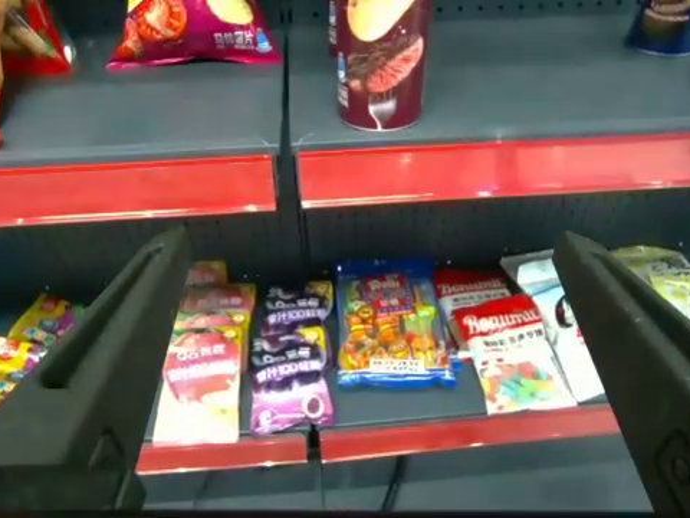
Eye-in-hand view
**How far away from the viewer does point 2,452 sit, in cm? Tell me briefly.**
The range from the camera to point 2,452 is 6cm.

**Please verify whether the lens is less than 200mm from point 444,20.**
Nope

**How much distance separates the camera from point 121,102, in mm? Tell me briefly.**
In camera coordinates, point 121,102 has a depth of 397mm.

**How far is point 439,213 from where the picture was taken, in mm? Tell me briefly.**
The range from the camera to point 439,213 is 753mm.

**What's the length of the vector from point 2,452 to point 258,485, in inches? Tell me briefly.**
A string stretched from point 2,452 to point 258,485 would measure 38in.

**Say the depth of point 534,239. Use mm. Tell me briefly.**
The distance between the lens and point 534,239 is 815mm.

